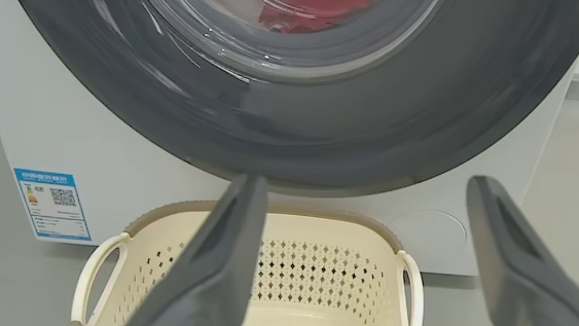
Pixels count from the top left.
Please report the distance between the lens and the spot at column 223, row 68. [inches]
18.2 in
Please report the distance between the lens and the spot at column 404, row 261. [inches]
19.6 in
Please report the distance between the lens and the spot at column 99, row 3. [inches]
18.0 in
Please report the distance between the lens and the spot at column 386, row 84. [inches]
16.9 in
Please report the distance between the lens and the spot at column 94, row 202. [inches]
24.7 in
Please report the distance between the lens and the spot at column 22, row 14. [inches]
19.5 in
